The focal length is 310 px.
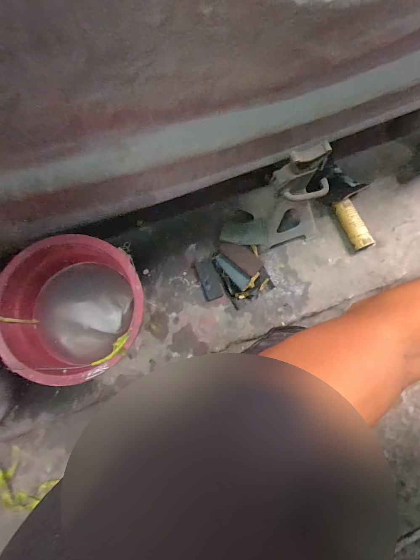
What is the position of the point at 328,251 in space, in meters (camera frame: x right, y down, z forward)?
(0.329, -0.079, 0.859)

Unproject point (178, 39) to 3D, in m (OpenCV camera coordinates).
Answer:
(-0.038, -0.284, 0.368)

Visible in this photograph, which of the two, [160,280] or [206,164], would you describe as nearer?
[206,164]

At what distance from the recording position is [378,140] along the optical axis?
92.6cm

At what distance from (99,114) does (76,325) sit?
1.520ft

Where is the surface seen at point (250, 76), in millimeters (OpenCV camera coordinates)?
(59, -298, 453)

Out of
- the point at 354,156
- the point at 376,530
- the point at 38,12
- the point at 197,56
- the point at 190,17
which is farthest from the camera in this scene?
the point at 354,156

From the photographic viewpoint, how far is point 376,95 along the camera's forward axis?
63.5 centimetres

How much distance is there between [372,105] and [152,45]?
1.708ft

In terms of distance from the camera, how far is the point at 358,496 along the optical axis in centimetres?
78.8

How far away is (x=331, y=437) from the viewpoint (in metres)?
0.826

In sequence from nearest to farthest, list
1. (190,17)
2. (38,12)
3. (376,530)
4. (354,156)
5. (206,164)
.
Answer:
(38,12) < (190,17) < (206,164) < (376,530) < (354,156)

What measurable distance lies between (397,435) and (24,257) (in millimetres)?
953

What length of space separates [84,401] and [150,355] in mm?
190

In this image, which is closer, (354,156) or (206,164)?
(206,164)

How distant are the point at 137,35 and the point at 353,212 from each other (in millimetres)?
691

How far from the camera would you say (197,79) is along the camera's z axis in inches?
16.95

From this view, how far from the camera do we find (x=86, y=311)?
0.725 m

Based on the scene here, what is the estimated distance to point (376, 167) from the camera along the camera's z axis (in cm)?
95.3

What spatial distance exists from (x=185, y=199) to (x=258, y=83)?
40.0 cm

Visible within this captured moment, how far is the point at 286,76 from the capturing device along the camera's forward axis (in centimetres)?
48.7

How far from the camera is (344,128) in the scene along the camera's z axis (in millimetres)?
700

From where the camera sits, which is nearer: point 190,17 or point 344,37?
point 190,17
